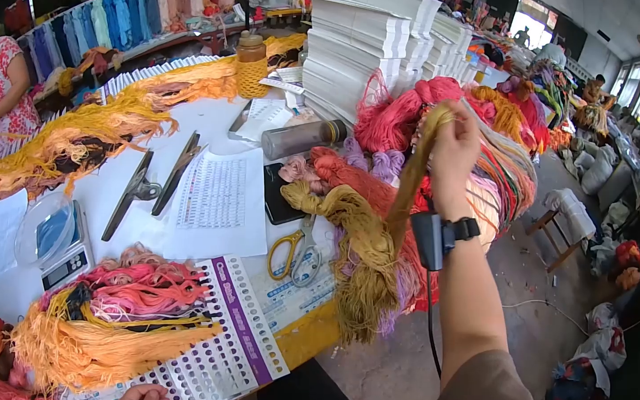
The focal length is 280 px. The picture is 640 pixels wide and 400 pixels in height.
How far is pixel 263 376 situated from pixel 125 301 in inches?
10.43

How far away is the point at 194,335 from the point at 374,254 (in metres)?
0.321

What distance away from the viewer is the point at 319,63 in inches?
26.88

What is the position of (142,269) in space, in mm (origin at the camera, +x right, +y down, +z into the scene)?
(-325, 123, 415)

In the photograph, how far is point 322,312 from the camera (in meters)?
0.444

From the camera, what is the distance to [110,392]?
0.273 m

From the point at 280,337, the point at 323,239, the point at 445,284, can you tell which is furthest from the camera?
the point at 323,239

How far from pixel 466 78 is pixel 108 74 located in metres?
2.333

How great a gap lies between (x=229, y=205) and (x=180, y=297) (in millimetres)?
227

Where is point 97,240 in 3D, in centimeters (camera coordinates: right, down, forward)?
(-48.4, 7.8, 45.0)

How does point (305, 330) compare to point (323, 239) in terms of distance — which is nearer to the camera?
point (305, 330)

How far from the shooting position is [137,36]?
1.669 m

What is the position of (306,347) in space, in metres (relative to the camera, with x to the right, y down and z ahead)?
(-0.018, 0.238, 0.397)

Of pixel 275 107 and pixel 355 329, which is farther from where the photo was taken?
pixel 275 107

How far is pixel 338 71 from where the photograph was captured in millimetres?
649

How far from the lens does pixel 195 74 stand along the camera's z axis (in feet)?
2.702

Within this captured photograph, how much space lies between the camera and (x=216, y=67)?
2.868 feet

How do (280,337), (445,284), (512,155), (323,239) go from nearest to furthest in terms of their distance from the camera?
(445,284), (280,337), (323,239), (512,155)

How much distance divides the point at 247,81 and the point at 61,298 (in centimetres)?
79.2

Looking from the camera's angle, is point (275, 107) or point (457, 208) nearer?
point (457, 208)

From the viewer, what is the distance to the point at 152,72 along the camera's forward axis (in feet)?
2.817

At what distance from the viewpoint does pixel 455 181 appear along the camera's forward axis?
310 millimetres

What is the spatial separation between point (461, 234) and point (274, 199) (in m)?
0.398
